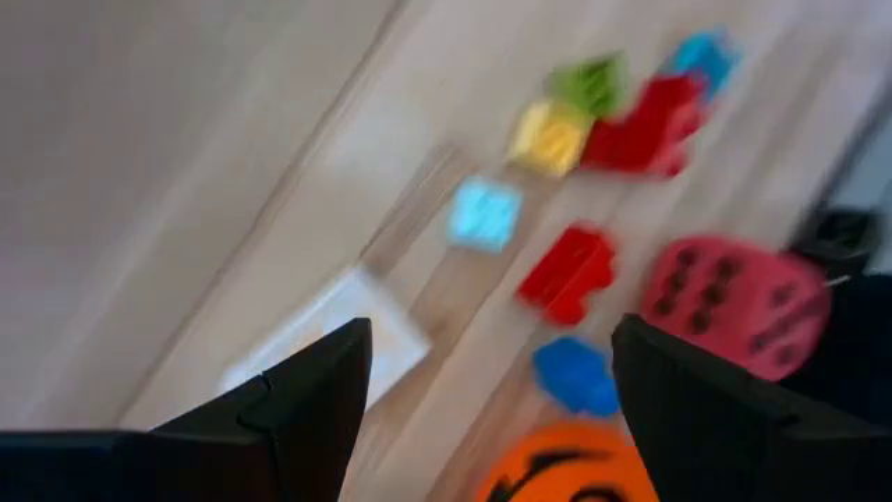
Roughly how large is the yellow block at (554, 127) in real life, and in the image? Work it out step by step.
True size ≈ 3.9 cm
Edges: (538, 169), (563, 105)
Size in the image = √((563 - 538)² + (169 - 105)²) = 69 px
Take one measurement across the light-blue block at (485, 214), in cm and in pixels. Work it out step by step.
True size ≈ 3.7 cm
Edges: (455, 207), (516, 222)
Size in the image = √((516 - 455)² + (222 - 207)²) = 63 px
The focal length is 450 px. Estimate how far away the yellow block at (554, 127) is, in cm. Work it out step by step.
Distance = focal length × true size / size in the image = 450 × 3.9 / 69 = 25.4 cm
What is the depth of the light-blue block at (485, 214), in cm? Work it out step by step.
Distance = focal length × true size / size in the image = 450 × 3.7 / 63 = 26.4 cm
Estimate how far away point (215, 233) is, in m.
0.222
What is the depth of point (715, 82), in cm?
29.7
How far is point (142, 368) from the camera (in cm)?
22.2
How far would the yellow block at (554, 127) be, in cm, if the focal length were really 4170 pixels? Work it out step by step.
Distance = focal length × true size / size in the image = 4170 × 3.9 / 69 = 235.7 cm
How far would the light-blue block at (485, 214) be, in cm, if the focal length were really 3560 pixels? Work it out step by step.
Distance = focal length × true size / size in the image = 3560 × 3.7 / 63 = 209.1 cm
